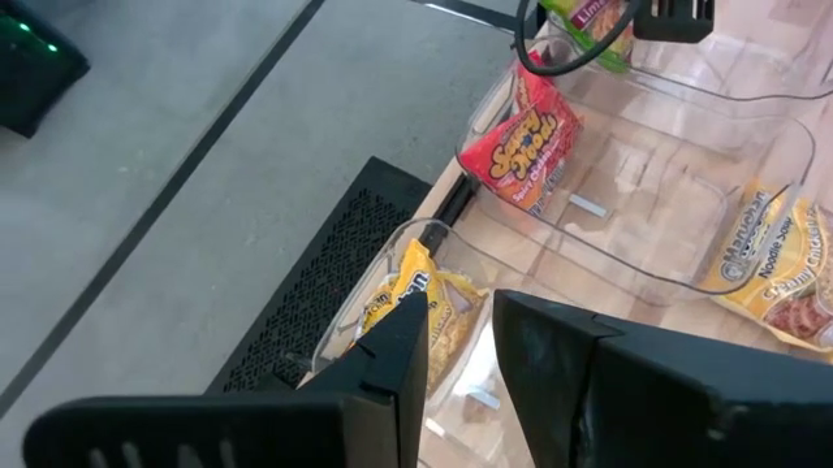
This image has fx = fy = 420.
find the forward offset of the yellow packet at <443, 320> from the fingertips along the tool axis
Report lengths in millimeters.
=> 235mm
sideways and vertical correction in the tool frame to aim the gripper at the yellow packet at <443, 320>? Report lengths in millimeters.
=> right 10mm, down 144mm
